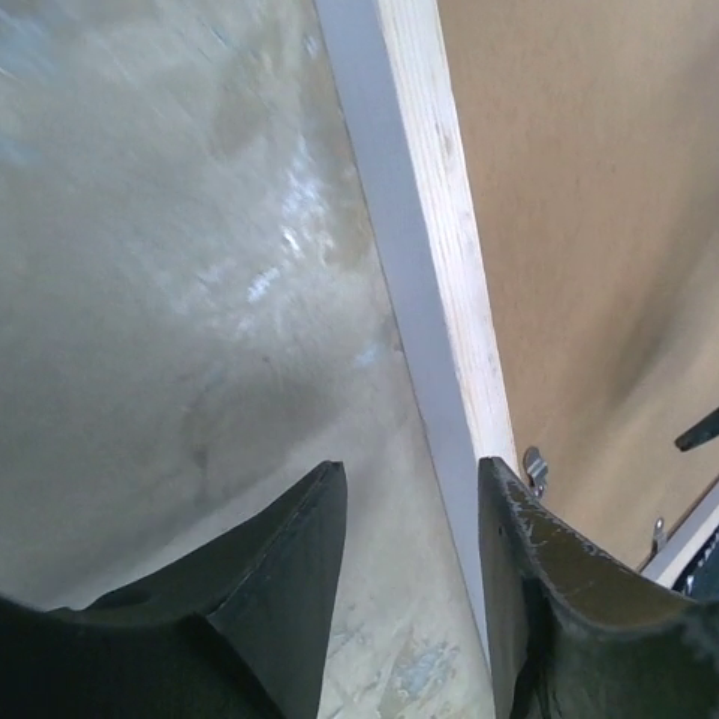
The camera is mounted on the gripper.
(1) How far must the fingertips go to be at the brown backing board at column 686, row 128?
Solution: 177 mm.
